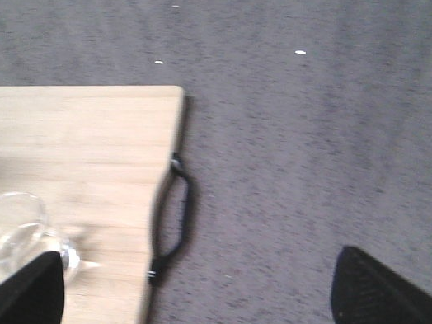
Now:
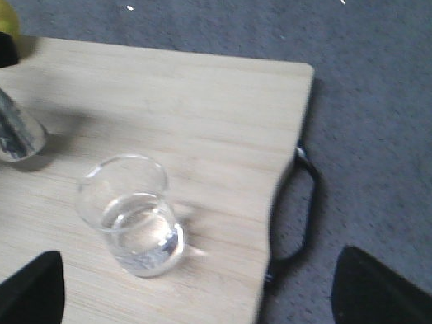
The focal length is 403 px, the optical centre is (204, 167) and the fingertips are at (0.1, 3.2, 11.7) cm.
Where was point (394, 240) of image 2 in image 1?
[252, 222]
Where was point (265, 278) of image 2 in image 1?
[148, 274]
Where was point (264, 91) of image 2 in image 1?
[141, 113]
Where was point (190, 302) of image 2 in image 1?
[86, 307]
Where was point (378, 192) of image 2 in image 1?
[240, 186]
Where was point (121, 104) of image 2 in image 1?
[12, 142]
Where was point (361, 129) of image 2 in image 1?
[225, 135]
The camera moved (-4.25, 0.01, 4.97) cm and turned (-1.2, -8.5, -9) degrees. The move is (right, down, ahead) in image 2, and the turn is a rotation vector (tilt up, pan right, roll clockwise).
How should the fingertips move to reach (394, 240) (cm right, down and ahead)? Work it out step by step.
Match in image 1: (252, 222)
Lens distortion: small
Without the rotation = (252, 222) rotated by (1.2, 8.5, 9) degrees = (305, 227)
Disparity in x = 305 - 394 = -89 px
Pixels from centre = 305 - 204 = 101 px
Depth = (focal length * move right - pixels from centre * move ahead) / disparity = (403 * (-4.25) - 101 * 4.97) / (-89) = (-1712.75 - 501.97) / (-89) = -2214.72 / (-89) = 24.9 cm
Right of the camera = (x - centre x) * depth / focal length = (394 - 204) * 24.9 / 403 = 11.7 cm
Down from the camera = (y - centre y) * depth / focal length = (240 - 167) * 24.9 / 403 = 4.5 cm
Offset = (right, down, depth) - fingertips = (11.7, 4.5, 24.9) - (0.1, 3.2, 11.7) = (11.6, 1.3, 13.2) cm
Is that point where the fingertips would close? no
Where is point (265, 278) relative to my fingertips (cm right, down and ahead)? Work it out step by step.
Match in image 1: (148, 274)
Lens distortion: small
Without the rotation = (148, 274) rotated by (1.2, 8.5, 9) degrees = (193, 259)
Disparity in x = 193 - 265 = -72 px
Pixels from centre = 193 - 204 = -11 px
Depth = (focal length * move right - pixels from centre * move ahead) / disparity = (403 * (-4.25) - (-11) * 4.97) / (-72) = (-1712.75 - (-54.67)) / (-72) = -1658.08 / (-72) = 23.0 cm
Right of the camera = (x - centre x) * depth / focal length = (265 - 204) * 23.0 / 403 = 3.5 cm
Down from the camera = (y - centre y) * depth / focal length = (278 - 167) * 23.0 / 403 = 6.3 cm
Offset = (right, down, depth) - fingertips = (3.5, 6.3, 23.0) - (0.1, 3.2, 11.7) = (3.4, 3.1, 11.3) cm
Is that point where the fingertips would close? no
